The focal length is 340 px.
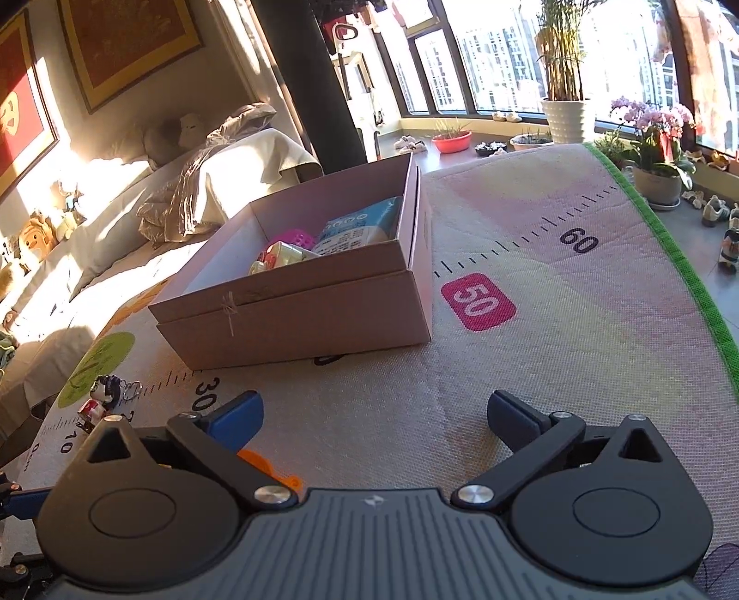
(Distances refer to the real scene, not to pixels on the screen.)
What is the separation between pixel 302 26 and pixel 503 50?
6.156 feet

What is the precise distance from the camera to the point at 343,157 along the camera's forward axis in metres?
1.401

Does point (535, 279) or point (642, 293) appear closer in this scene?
point (642, 293)

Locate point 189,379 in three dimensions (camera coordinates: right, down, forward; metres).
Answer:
(-0.151, 0.055, 0.249)

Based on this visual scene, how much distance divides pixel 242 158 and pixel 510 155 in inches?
28.61

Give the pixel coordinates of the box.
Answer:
(295, 319)

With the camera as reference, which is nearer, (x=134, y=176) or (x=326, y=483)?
(x=326, y=483)

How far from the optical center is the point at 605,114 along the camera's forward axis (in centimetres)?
135.8

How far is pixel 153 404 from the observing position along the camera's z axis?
23.7cm

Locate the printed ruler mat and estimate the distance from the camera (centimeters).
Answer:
[577, 323], 17.0 centimeters

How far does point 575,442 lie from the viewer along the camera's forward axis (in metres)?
0.069

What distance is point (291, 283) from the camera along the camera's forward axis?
186 mm

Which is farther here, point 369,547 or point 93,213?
point 93,213

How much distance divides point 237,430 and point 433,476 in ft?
0.274

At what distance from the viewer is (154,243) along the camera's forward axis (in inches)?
41.65

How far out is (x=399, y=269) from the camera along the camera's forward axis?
0.171 metres

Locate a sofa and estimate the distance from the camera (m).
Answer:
(115,219), 1.207 m

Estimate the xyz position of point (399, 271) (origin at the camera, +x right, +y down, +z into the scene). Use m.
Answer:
(0.013, -0.021, 0.172)

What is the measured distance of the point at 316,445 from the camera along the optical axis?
16.7cm

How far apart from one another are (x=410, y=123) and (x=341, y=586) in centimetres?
408.6
